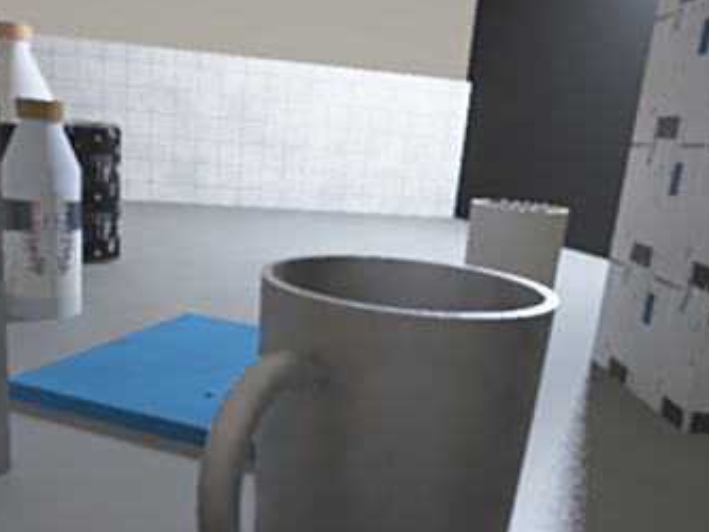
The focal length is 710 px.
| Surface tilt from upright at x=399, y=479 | 2° |
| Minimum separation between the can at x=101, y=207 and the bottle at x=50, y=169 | 15.9 centimetres |
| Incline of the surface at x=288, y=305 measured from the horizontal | 89° |
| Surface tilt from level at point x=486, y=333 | 89° |
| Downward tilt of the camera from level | 10° |
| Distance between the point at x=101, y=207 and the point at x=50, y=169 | 21.5 centimetres |
